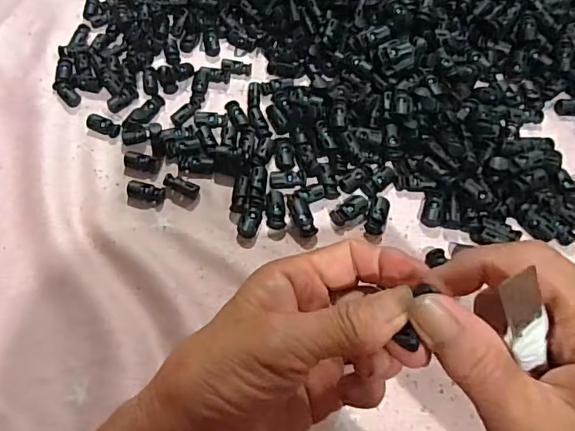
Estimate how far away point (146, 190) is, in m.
0.359
